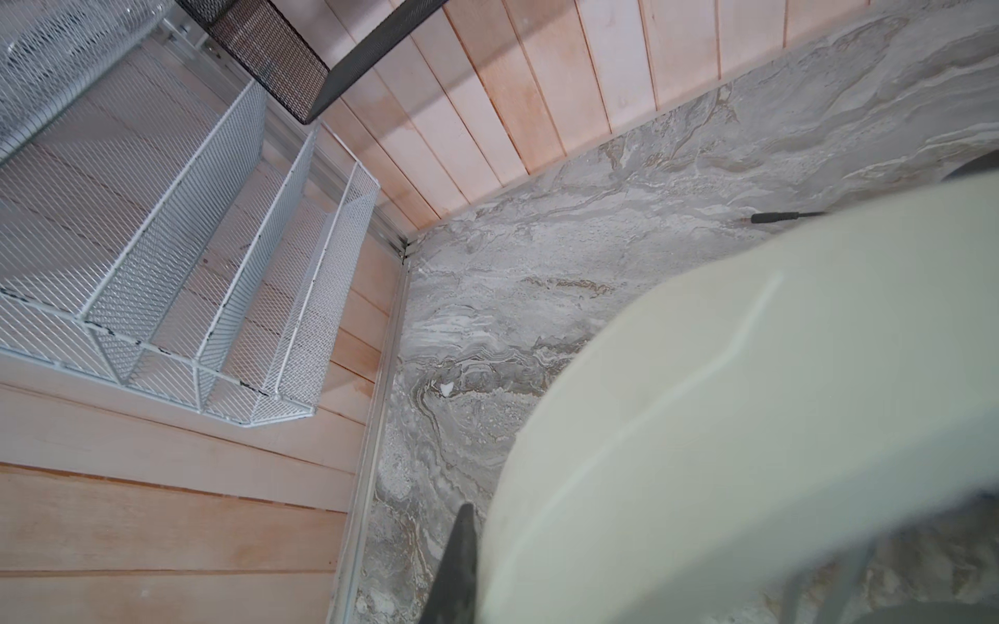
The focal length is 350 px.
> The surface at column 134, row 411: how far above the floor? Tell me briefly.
Its height is 22.8 cm.
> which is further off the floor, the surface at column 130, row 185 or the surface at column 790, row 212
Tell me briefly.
The surface at column 130, row 185 is higher.
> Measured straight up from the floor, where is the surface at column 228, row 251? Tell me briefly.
It's 23.0 cm up.
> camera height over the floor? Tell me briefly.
The camera is at 33.2 cm.
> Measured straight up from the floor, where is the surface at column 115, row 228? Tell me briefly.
Its height is 31.5 cm.
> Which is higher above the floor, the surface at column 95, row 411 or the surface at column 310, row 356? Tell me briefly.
It's the surface at column 95, row 411.
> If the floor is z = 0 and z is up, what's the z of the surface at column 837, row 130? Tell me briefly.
Its height is 0.0 cm.
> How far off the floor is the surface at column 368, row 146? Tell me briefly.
Its height is 14.9 cm.
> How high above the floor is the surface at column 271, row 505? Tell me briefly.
It's 6.9 cm up.
